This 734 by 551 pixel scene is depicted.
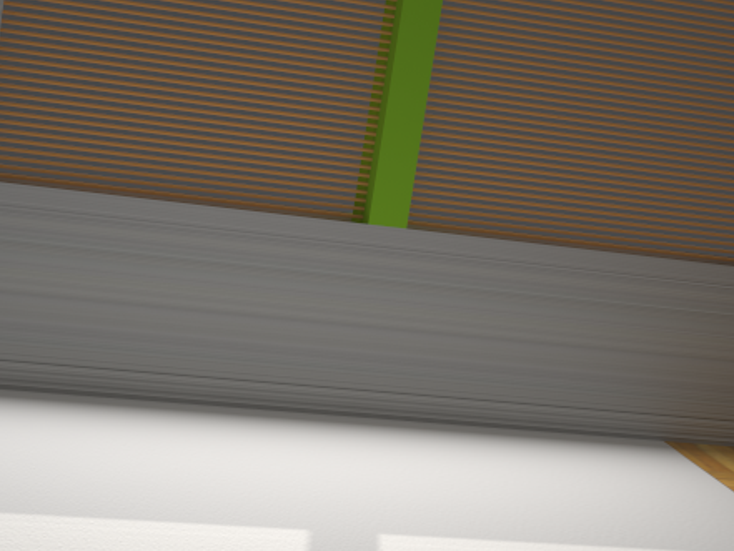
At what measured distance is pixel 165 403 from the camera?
487 centimetres

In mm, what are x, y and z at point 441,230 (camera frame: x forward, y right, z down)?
(5249, 267, -162)

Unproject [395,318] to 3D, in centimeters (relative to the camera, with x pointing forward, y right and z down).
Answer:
(503, 10, 14)

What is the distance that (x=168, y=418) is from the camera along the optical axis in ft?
15.5

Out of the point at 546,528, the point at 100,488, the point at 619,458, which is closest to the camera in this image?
the point at 100,488

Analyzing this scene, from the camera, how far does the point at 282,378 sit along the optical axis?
4.97 metres

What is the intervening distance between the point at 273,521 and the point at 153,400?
3.46 feet

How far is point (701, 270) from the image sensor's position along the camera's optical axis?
5.30 metres

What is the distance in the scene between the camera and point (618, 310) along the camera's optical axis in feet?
17.2

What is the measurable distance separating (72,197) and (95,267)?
240 millimetres

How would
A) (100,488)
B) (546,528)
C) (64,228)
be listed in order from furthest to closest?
(64,228), (546,528), (100,488)

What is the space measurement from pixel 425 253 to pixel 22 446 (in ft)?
5.00

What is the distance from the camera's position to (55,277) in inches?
185

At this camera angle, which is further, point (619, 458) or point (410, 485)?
point (619, 458)

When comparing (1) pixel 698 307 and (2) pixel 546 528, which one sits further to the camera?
(1) pixel 698 307

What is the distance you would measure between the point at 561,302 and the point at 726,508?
912 mm

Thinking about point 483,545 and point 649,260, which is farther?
point 649,260

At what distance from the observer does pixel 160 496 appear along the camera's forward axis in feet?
13.1

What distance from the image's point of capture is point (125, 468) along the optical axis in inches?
164

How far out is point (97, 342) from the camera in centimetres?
478

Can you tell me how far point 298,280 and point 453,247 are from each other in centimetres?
55

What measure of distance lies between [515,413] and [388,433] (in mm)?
535

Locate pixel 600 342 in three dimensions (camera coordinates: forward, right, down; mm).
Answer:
(5250, 825, 233)
